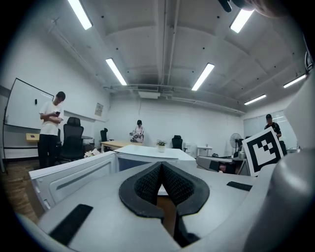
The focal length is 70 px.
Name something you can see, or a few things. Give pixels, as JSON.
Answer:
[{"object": "door", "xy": [74, 172]}]

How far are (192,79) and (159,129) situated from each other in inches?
111.62

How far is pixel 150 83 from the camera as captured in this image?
3312 millimetres

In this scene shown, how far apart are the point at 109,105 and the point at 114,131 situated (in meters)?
1.540

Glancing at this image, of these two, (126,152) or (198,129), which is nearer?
(126,152)

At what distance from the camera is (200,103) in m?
3.364

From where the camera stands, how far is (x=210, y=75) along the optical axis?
247.7cm

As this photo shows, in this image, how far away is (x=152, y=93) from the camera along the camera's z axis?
10.360 ft

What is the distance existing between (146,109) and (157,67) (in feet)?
6.507

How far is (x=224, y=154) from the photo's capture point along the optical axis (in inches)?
129.93

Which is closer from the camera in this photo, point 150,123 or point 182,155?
point 182,155

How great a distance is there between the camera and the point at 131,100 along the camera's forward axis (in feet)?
12.313

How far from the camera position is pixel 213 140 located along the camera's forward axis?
3438mm

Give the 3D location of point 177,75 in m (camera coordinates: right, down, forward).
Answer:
(0.777, -2.170, 2.814)

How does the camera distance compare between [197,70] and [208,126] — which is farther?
[208,126]

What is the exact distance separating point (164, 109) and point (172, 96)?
737 millimetres

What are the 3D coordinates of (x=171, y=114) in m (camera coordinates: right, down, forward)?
(0.627, -0.537, 3.647)

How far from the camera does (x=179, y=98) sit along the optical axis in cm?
315.4
